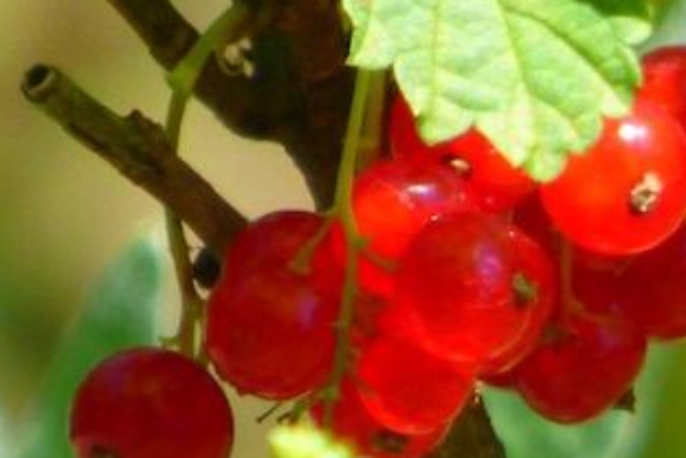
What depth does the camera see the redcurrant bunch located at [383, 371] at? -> The depth is 7.5 inches.
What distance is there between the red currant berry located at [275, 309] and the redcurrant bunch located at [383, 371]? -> Close to 0.3 inches.
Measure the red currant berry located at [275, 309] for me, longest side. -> I'd say 0.4 inches.
